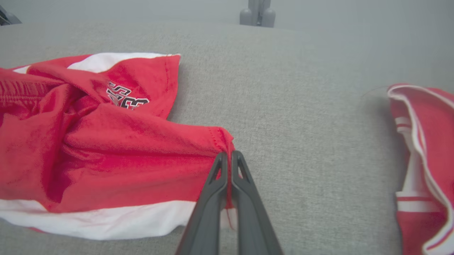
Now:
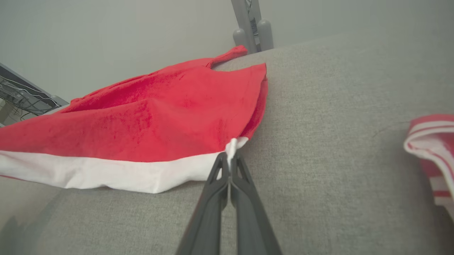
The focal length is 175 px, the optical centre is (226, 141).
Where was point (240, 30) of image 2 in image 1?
[248, 10]
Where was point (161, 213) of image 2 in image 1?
[198, 122]
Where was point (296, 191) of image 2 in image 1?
[312, 118]
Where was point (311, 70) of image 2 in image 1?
[322, 48]
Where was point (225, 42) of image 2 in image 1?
[229, 15]
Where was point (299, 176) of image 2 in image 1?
[314, 110]
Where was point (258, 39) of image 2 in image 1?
[260, 23]
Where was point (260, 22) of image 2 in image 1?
[267, 10]
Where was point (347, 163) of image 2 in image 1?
[345, 107]
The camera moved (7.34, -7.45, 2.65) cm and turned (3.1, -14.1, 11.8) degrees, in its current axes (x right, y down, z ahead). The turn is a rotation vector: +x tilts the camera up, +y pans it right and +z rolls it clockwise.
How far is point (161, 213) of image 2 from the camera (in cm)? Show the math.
Match in image 1: (198, 122)
Lens distortion: small
Corrected for the turn = (198, 122) rotated by (-3.1, 14.1, -11.8) degrees = (239, 133)
Shift in y = 133 - 213 = -80 px
Pixels from centre = 133 - 141 = -8 px
Depth = (focal length * move down - pixels from centre * move ahead) / shift = (175 * (-7.45) - (-8) * 2.65) / (-80) = (-1303.75 - (-21.2)) / (-80) = -1282.55 / (-80) = 16.0 cm
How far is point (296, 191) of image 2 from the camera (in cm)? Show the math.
Match in image 1: (312, 118)
Lens distortion: small
Corrected for the turn = (312, 118) rotated by (-3.1, 14.1, -11.8) degrees = (366, 100)
Shift in y = 100 - 191 = -91 px
Pixels from centre = 100 - 141 = -41 px
Depth = (focal length * move down - pixels from centre * move ahead) / shift = (175 * (-7.45) - (-41) * 2.65) / (-91) = (-1303.75 - (-108.65)) / (-91) = -1195.1 / (-91) = 13.1 cm
